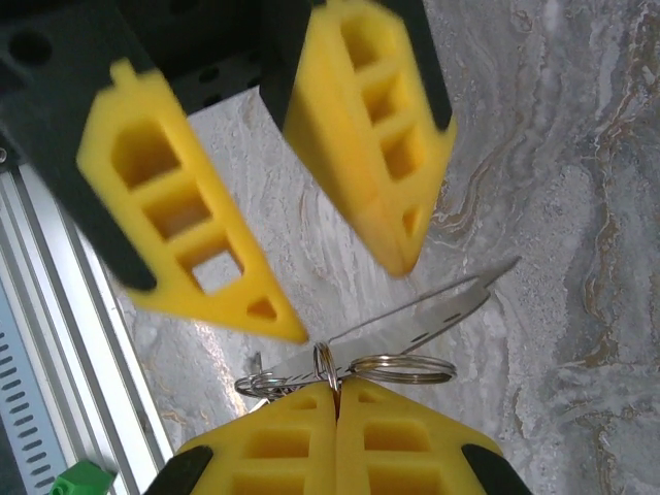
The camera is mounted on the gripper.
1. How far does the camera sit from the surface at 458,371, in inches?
12.9
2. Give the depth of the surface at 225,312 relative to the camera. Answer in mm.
81
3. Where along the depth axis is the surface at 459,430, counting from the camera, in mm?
67
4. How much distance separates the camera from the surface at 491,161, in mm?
341
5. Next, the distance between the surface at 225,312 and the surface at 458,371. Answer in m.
0.291
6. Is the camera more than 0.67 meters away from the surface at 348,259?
No
